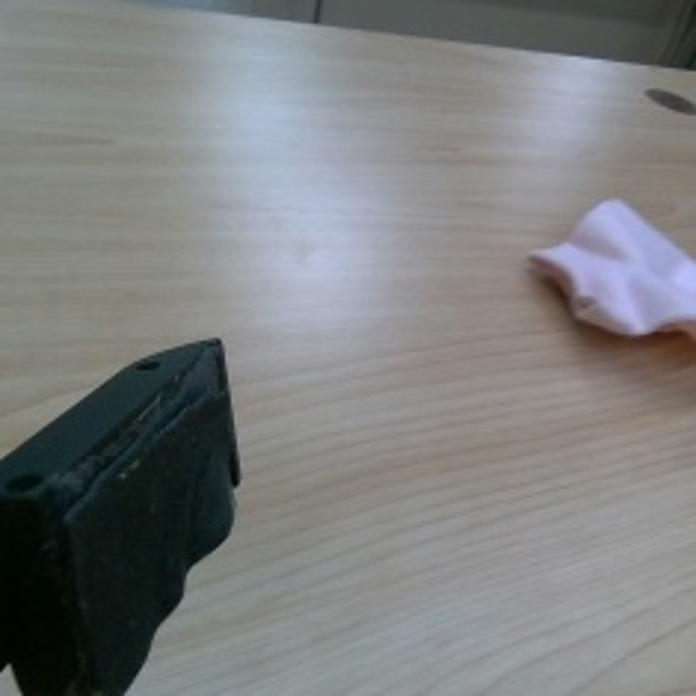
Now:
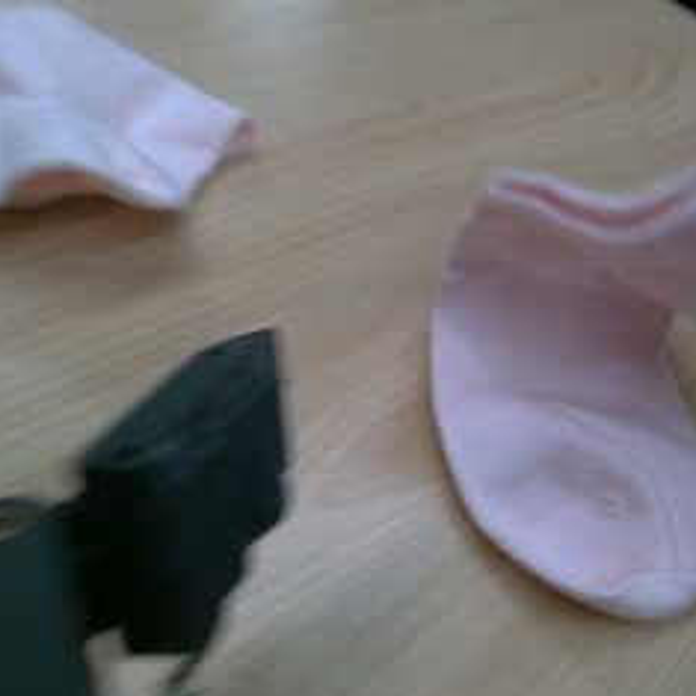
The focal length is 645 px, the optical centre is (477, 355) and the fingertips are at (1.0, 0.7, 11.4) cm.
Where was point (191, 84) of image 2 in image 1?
[695, 261]
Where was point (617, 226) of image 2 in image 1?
out of view
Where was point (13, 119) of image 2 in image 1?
[638, 281]
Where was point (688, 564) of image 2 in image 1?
out of view
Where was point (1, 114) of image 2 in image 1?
[628, 275]
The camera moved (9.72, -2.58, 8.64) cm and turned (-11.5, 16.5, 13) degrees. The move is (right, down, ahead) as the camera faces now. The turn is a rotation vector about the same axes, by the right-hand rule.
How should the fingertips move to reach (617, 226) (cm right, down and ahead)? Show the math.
In image 1: out of view, so can't triangulate
Estimated depth: about 14.9 cm
Right of the camera = (x - centre x) * depth / focal length = (617 - 477) * 14.9 / 645 = 3.2 cm
Down from the camera = (y - centre y) * depth / focal length = (226 - 355) * 14.9 / 645 = -3.0 cm
Offset = (right, down, depth) - fingertips = (3.2, -3.0, 14.9) - (1.0, 0.7, 11.4) = (2.2, -3.7, 3.5) cm
Between the fingers? no
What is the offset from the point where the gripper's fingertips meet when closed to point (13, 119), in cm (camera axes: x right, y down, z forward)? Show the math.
In image 1: (638, 281)
Lens distortion: small
With the camera's turn undone = (638, 281) rotated by (11.5, -16.5, -13) degrees = (417, 134)
Shift in x = 417 - 13 = 404 px
Pixels from centre = 417 - 477 = -60 px
Depth = (focal length * move right - pixels from centre * move ahead) / shift = (645 * 9.72 - (-60) * 8.64) / 404 = (6269.4 - (-518.4)) / 404 = 6787.8 / 404 = 16.8 cm
Right of the camera = (x - centre x) * depth / focal length = (13 - 477) * 16.8 / 645 = -12.1 cm
Down from the camera = (y - centre y) * depth / focal length = (119 - 355) * 16.8 / 645 = -6.1 cm
Offset = (right, down, depth) - fingertips = (-12.1, -6.1, 16.8) - (1.0, 0.7, 11.4) = (-13.1, -6.8, 5.4) cm
Between the fingers? no
